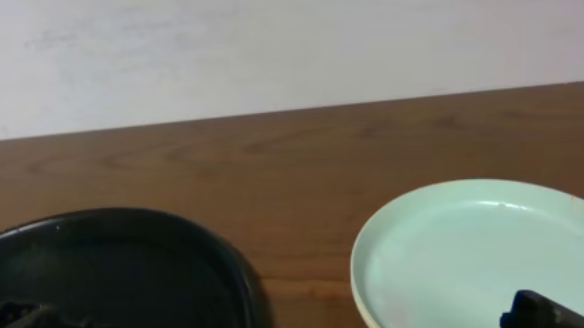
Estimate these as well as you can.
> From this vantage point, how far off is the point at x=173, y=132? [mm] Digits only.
612
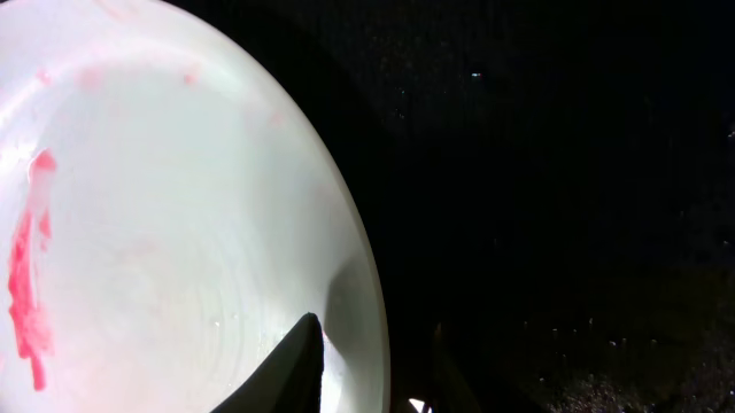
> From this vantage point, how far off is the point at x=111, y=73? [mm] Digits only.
116
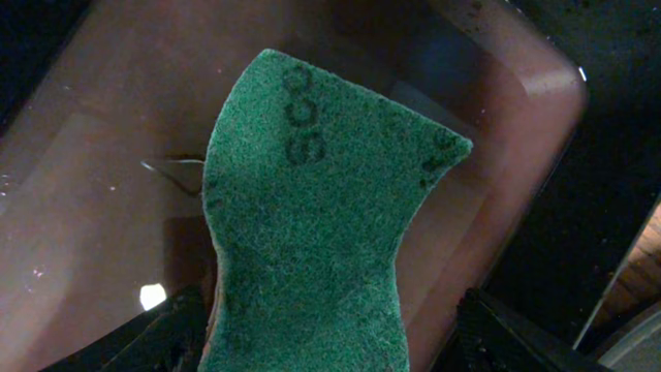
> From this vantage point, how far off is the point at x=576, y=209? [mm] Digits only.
126
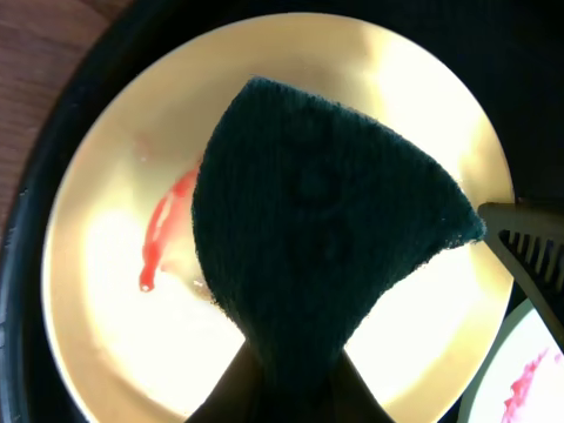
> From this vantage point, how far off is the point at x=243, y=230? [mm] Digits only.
72
